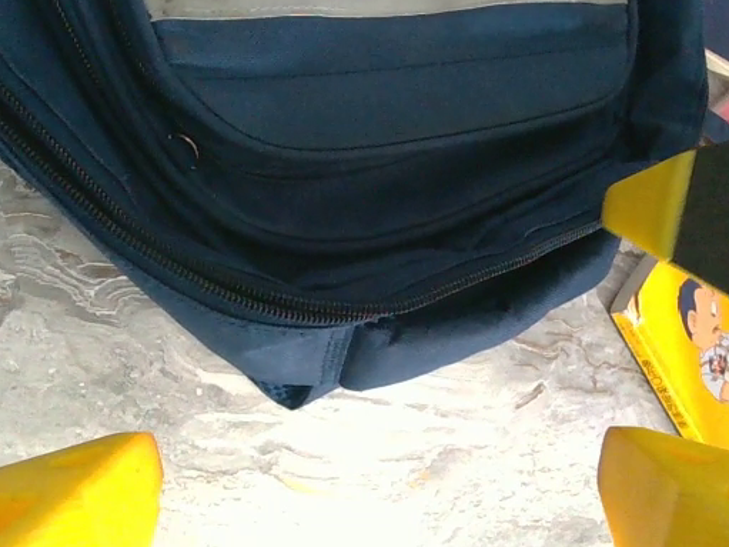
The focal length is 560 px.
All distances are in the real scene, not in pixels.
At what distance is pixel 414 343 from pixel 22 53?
0.476ft

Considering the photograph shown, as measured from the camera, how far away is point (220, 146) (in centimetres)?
17.1

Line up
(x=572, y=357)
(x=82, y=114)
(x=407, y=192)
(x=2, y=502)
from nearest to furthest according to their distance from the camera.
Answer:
(x=2, y=502) < (x=82, y=114) < (x=407, y=192) < (x=572, y=357)

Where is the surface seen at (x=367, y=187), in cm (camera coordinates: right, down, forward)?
(0.1, -3.1, 19.9)

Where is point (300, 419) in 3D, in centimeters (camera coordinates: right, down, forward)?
(-2.7, 6.1, 23.8)

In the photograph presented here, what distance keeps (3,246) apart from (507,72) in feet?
0.645

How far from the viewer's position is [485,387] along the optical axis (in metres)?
0.289

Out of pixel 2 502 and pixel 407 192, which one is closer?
pixel 2 502

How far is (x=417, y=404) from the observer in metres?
0.268

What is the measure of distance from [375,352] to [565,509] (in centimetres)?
19.5

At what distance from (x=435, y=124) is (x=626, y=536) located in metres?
0.152

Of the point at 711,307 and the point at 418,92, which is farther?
the point at 711,307

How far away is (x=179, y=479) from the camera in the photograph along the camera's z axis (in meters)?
0.213

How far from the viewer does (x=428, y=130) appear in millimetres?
203

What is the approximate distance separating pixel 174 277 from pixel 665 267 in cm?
31.0

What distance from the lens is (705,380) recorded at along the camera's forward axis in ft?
1.197

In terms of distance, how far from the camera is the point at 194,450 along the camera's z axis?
0.216m

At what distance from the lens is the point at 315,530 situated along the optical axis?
9.41 inches

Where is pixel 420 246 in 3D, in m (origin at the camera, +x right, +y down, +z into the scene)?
(0.021, -0.010, 0.211)

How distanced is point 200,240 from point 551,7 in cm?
17.7

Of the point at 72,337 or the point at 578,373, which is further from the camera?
the point at 578,373

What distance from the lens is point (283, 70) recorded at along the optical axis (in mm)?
175

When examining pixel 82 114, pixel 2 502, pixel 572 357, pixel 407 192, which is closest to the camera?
pixel 2 502
